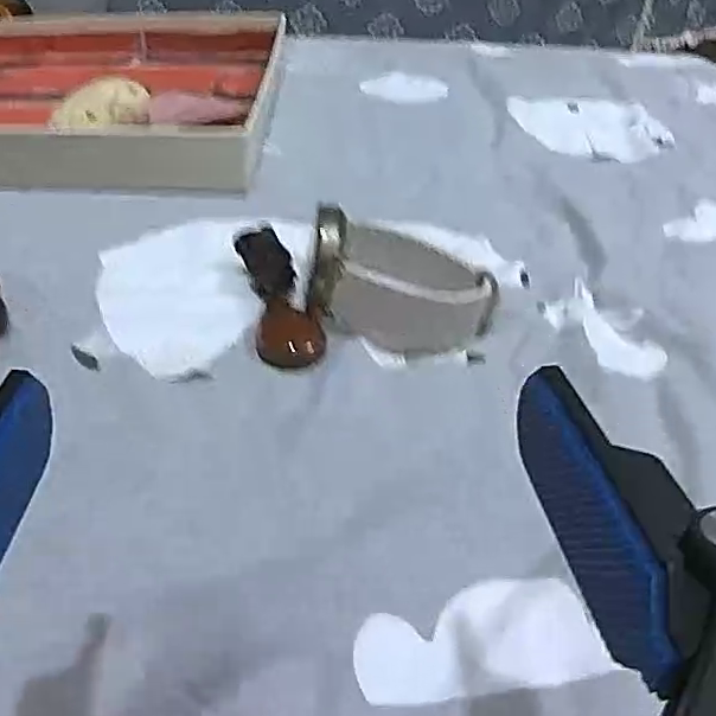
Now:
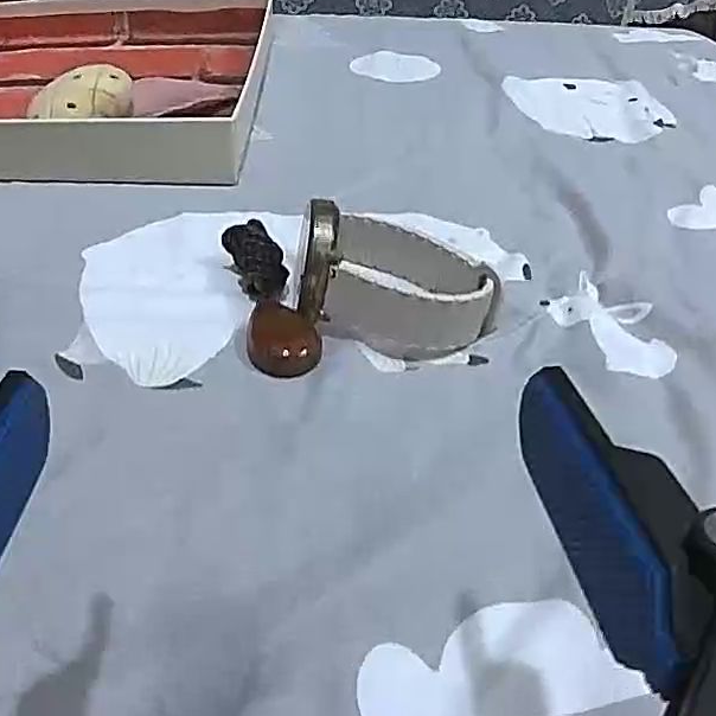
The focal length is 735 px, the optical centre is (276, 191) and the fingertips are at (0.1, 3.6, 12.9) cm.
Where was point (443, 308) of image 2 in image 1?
[444, 309]
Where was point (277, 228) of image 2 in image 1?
[287, 234]
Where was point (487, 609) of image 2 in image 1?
[480, 585]
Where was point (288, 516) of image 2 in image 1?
[291, 498]
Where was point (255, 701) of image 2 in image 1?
[256, 668]
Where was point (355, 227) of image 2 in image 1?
[360, 234]
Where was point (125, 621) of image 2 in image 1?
[130, 607]
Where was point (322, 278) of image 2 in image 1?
[328, 279]
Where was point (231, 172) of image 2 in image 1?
[243, 183]
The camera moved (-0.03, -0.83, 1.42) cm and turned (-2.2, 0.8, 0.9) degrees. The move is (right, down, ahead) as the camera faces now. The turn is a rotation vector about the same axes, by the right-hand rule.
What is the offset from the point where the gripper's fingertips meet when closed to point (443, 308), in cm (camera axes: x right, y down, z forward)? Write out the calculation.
In image 1: (444, 309)
Lens distortion: small
With the camera's turn undone = (444, 309) rotated by (2.2, -0.8, -0.9) degrees = (434, 277)
Parallax in y = 277 − 308 = -31 px
Pixels from centre = 277 − 191 = 86 px
Depth = (focal length × move down − pixels from centre × move ahead) ÷ parallax = (735 × (-0.83) − 86 × 1.42) ÷ (-31) = (-610.05 − 122.12) ÷ (-31) = -732.17 ÷ (-31) = 23.6 cm
Right of the camera ≈ 5.5 cm
Down from the camera ≈ 3.9 cm
Offset = (right, down, depth) − fingertips = (5.5, 3.9, 23.6) − (0.1, 3.6, 12.9) = (5.4, 0.3, 10.7) cm
Between the fingers? no
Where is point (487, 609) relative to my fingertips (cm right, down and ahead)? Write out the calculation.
In image 1: (480, 585)
Lens distortion: too large to triangulate
Depth by eye ≈ 15.3 cm
Right of the camera ≈ 5.2 cm
Down from the camera ≈ 10.3 cm
Offset = (right, down, depth) − fingertips = (5.2, 10.3, 15.3) − (0.1, 3.6, 12.9) = (5.1, 6.7, 2.4) cm
Between the fingers? no
